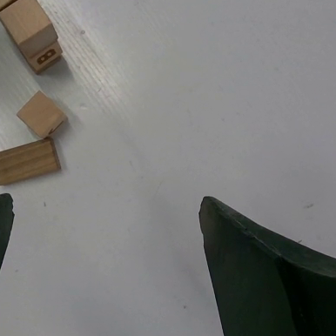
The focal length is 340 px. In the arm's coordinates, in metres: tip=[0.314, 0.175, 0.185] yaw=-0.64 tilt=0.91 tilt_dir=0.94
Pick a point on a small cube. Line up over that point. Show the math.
Small cube: pixel (41, 114)
Where the gripper would land: (114, 187)
Error right in the picture ~ -0.064 m
Error up in the picture ~ 0.064 m
Picture right, in the arm's axes = (cos(yaw), sin(yaw)) = (cos(-0.64), sin(-0.64)) = (0.802, -0.597)
Picture up, in the arm's axes = (-sin(yaw), cos(yaw)) = (0.597, 0.802)
Move = error right * picture right + error up * picture up = -0.064 * (0.802, -0.597) + 0.064 * (0.597, 0.802) = (-0.013, 0.090) m
Goal = tip + move = (0.314, 0.175) + (-0.013, 0.090) = (0.301, 0.265) m
Distance to move = sqrt((-0.013)**2 + 0.090**2) = 0.091 m
Lined up to begin with (within 0.02 m)? 0.091 >= 0.02, so no
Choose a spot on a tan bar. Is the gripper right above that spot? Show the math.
Tan bar: pixel (24, 161)
Where the gripper would land: (114, 187)
Error right in the picture ~ -0.081 m
Error up in the picture ~ 0.023 m
Picture right, in the arm's axes = (cos(yaw), sin(yaw)) = (cos(-0.64), sin(-0.64)) = (0.802, -0.597)
Picture up, in the arm's axes = (-sin(yaw), cos(yaw)) = (0.597, 0.802)
Move = error right * picture right + error up * picture up = -0.081 * (0.802, -0.597) + 0.023 * (0.597, 0.802) = (-0.051, 0.067) m
Goal = tip + move = (0.314, 0.175) + (-0.051, 0.067) = (0.263, 0.242) m
Distance to move = sqrt((-0.051)**2 + 0.067**2) = 0.084 m
Lined up (within 0.02 m)? 0.084 >= 0.02, so no
